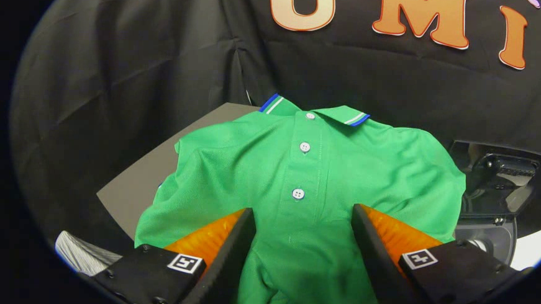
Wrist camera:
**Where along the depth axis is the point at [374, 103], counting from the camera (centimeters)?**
69.8 cm

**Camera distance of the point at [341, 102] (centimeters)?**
77.1 cm

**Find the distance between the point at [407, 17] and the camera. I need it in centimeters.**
40.0 cm

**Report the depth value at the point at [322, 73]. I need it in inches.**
28.6 in

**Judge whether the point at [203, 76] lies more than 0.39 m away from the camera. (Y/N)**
Y

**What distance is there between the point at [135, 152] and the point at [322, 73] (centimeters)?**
81.2 cm

